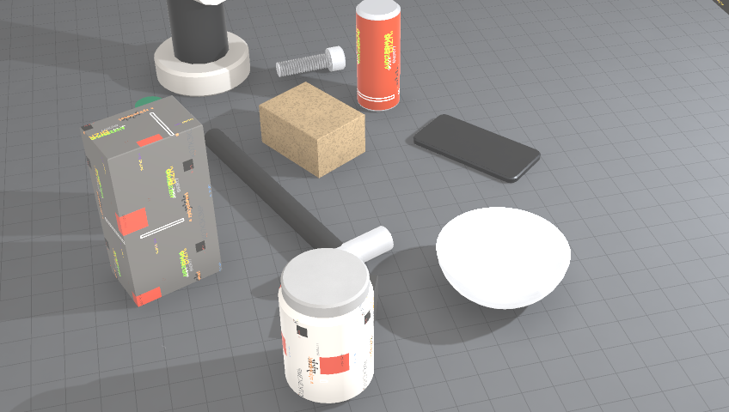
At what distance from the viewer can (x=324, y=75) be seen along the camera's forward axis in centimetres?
132.7

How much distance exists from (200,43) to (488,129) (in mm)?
374

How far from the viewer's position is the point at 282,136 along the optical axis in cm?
116.9

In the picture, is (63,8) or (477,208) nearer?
(477,208)

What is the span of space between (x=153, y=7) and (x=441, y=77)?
1.500ft

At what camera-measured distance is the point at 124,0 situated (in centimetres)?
149.9

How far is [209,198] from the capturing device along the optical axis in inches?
38.22

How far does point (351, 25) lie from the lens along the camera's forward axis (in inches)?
56.37

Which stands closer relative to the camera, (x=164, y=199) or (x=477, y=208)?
(x=164, y=199)

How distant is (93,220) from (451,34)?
57.7cm

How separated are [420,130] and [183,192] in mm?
363

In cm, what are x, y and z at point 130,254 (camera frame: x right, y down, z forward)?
(-22.0, 4.6, 95.0)

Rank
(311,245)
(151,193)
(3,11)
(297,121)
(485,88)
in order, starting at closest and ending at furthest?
(151,193), (311,245), (297,121), (485,88), (3,11)

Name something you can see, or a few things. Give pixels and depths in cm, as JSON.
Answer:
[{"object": "bowl", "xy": [503, 257], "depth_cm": 103.4}, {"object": "box", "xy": [312, 129], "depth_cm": 113.4}]

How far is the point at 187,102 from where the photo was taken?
1.279 metres

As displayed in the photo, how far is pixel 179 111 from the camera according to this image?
3.077 feet

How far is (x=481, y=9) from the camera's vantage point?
57.69 inches

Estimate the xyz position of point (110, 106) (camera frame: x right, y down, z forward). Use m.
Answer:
(-0.320, -0.126, 1.275)
